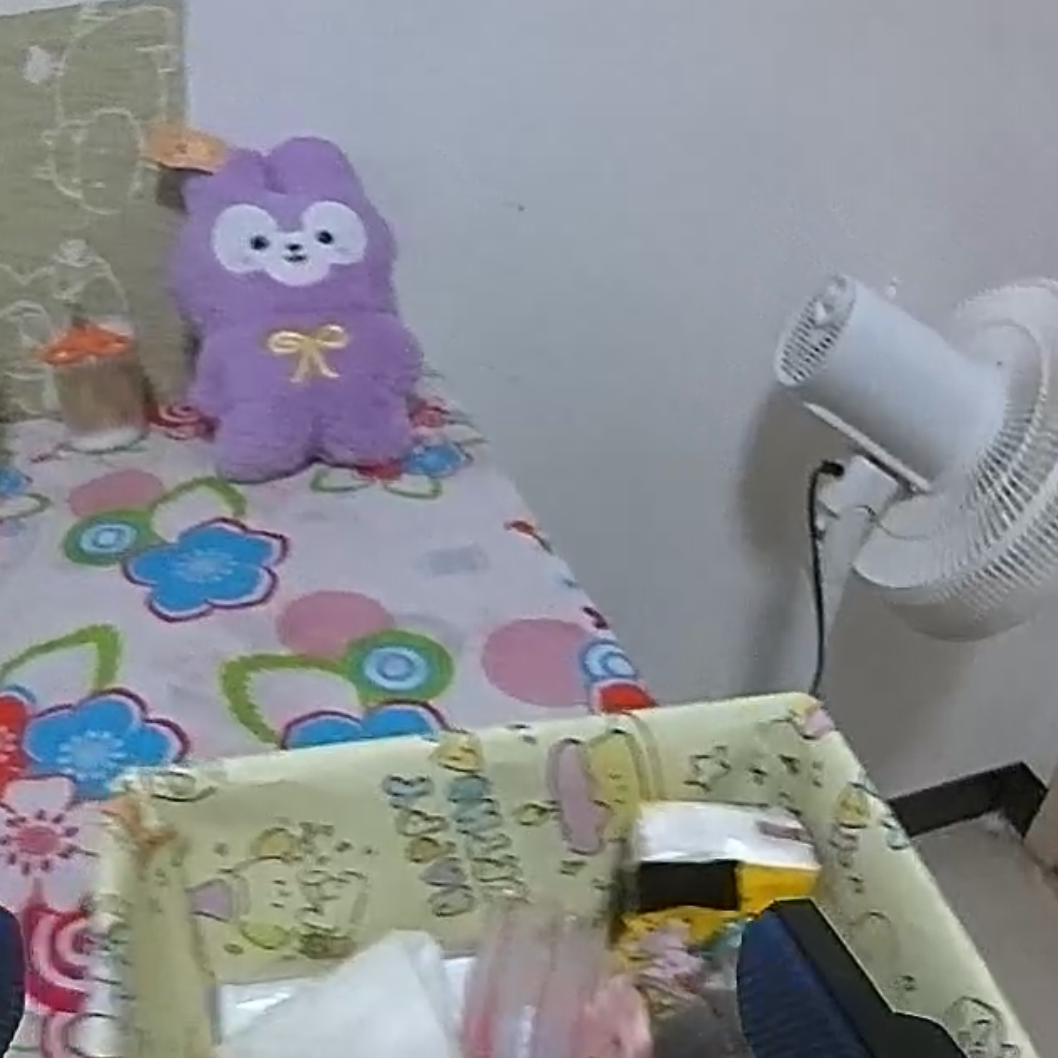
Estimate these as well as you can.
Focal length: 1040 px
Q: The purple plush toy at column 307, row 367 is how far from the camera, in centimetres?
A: Its depth is about 57.3 cm.
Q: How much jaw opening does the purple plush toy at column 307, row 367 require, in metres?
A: 0.120 m wide.
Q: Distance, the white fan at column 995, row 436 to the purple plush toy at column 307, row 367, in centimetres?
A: Approximately 47.4 cm.
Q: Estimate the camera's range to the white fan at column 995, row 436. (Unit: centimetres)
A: It's about 62.0 cm away.
